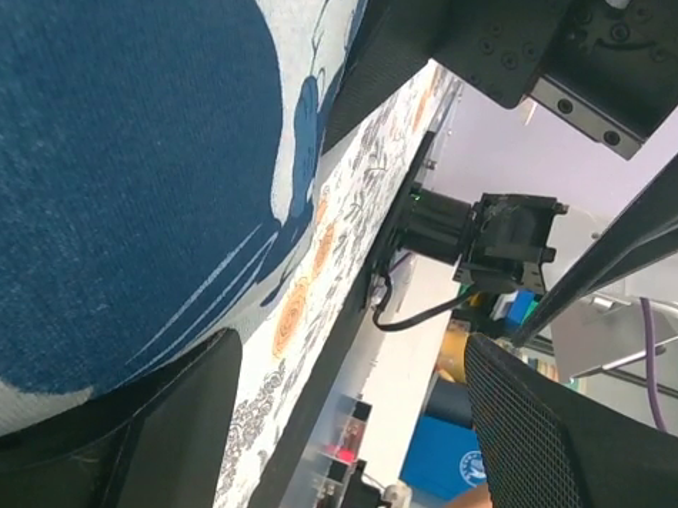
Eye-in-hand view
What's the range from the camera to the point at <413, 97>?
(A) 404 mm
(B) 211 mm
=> (A) 404 mm
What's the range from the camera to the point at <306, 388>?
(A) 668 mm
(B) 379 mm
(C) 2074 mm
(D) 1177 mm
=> (B) 379 mm
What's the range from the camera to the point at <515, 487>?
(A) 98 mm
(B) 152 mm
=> (A) 98 mm
